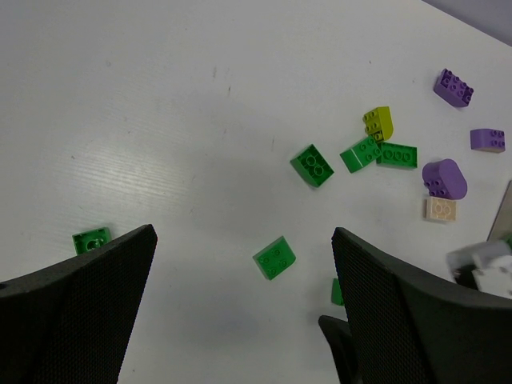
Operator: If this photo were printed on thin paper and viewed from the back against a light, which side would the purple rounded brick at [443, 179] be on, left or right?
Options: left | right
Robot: left
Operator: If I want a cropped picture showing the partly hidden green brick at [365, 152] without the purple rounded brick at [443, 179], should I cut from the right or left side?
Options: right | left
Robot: right
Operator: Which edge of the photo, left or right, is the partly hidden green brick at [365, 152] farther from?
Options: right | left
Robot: left
